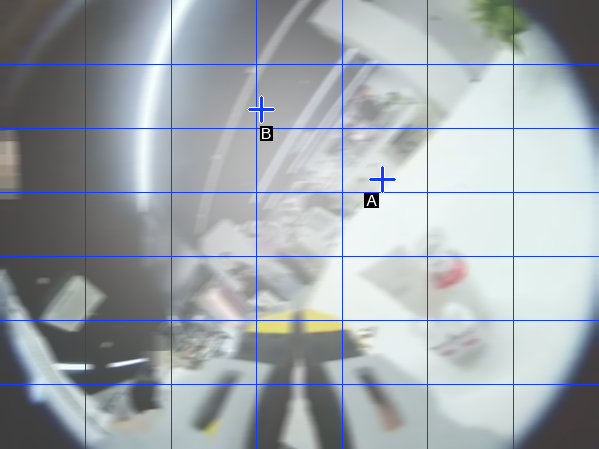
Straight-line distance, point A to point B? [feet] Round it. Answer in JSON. {"value_ft": 8}
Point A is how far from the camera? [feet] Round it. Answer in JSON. {"value_ft": 7}
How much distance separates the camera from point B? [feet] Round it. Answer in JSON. {"value_ft": 10}
